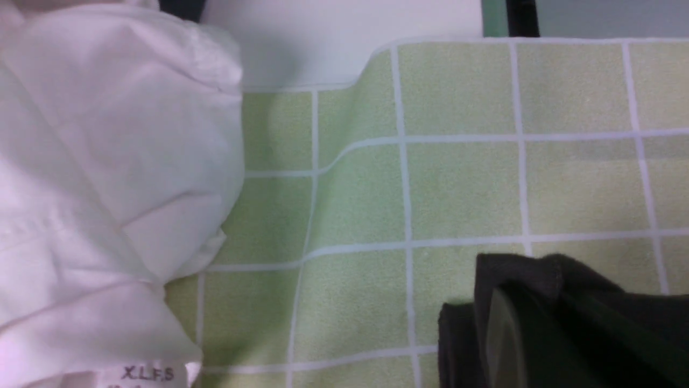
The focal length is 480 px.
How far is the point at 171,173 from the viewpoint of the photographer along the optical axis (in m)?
0.159

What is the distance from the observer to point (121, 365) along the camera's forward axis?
128 mm

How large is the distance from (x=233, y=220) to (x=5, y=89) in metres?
0.089

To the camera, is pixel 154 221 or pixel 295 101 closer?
pixel 154 221

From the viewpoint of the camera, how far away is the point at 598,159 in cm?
18.3

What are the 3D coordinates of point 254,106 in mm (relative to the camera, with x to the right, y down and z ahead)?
(-39, -40, 206)

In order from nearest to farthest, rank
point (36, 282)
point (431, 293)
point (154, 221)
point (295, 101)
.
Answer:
point (36, 282) → point (154, 221) → point (431, 293) → point (295, 101)

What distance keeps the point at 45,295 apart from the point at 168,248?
41mm

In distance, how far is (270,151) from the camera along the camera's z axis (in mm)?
201

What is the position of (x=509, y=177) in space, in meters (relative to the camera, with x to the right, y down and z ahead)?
(0.061, -0.008, 0.181)

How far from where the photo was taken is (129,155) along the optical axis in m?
0.148

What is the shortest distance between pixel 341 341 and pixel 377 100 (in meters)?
0.088

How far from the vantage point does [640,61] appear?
19.0cm

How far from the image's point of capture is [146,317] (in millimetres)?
135

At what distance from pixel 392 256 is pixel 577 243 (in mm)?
68

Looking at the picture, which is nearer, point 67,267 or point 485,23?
point 67,267

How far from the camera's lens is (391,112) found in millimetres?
179

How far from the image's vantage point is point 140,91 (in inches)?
6.17

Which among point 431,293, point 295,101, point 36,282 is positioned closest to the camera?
point 36,282

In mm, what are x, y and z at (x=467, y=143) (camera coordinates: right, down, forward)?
(45, -21, 179)

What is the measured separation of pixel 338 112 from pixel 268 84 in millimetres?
34

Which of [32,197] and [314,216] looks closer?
[32,197]

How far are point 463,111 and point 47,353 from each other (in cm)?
14.9
